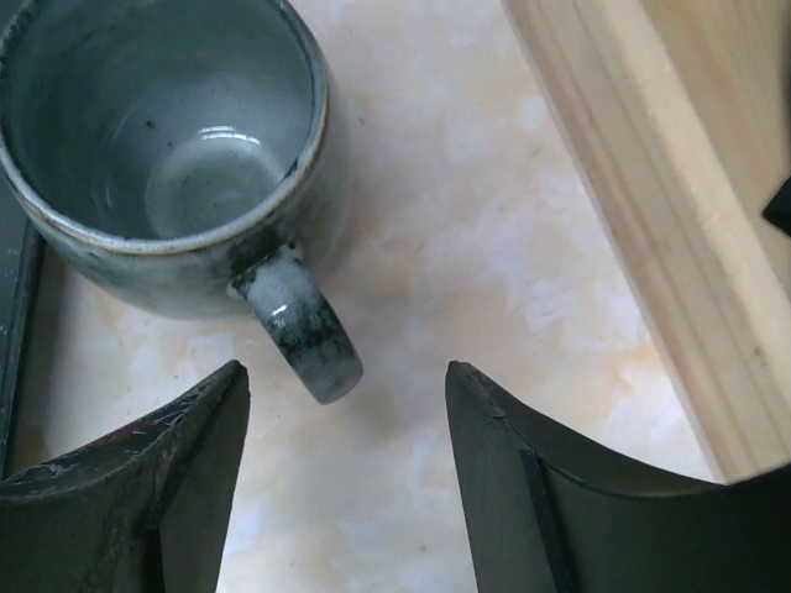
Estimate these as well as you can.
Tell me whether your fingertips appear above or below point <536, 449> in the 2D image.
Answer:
above
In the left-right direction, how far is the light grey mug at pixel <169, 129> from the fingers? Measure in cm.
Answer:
left: 6.5 cm
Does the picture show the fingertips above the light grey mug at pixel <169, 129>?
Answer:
no
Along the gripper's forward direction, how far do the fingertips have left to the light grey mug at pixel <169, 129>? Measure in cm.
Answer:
8.8 cm
